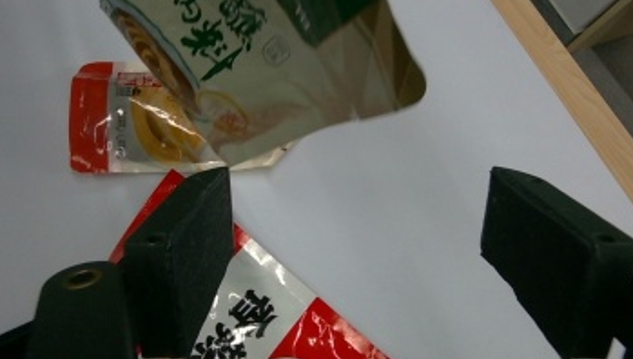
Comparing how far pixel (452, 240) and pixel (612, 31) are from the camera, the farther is pixel (612, 31).
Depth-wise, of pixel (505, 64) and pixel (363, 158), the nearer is pixel (363, 158).
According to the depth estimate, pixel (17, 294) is 227 mm from the camera.
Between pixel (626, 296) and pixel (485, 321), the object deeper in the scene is pixel (485, 321).
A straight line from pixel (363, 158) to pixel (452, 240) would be 92 mm long.
